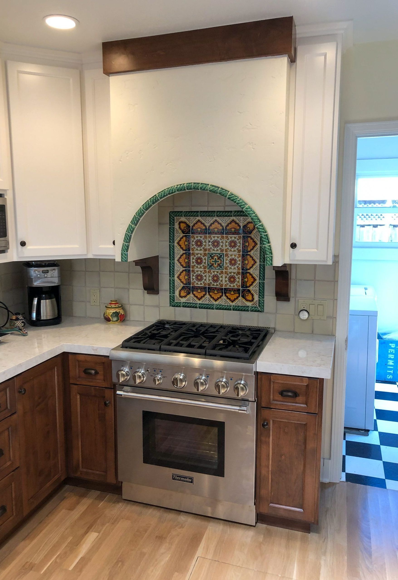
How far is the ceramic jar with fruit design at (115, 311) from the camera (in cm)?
290.4
